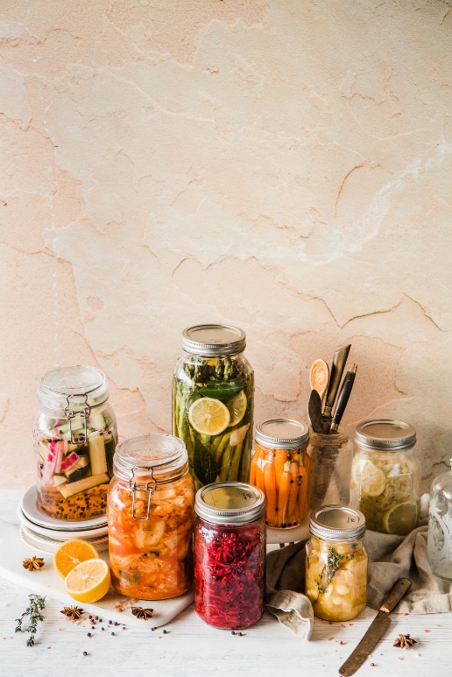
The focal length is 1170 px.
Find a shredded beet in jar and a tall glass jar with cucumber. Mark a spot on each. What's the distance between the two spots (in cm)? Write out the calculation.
Shredded beet in jar: pixel (229, 574), depth ≈ 147.7 cm
Tall glass jar with cucumber: pixel (215, 403), depth ≈ 160.5 cm
Difference across the image ≈ 20.9 cm
Depth difference = 160.5 − 147.7 = 12.8 cm
Distance = √(difference across the image² + depth difference²) = √(20.9² + 12.8²) = 24.5 cm
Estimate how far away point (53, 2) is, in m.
1.659
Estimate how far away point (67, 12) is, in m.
1.660
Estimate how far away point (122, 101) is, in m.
1.681
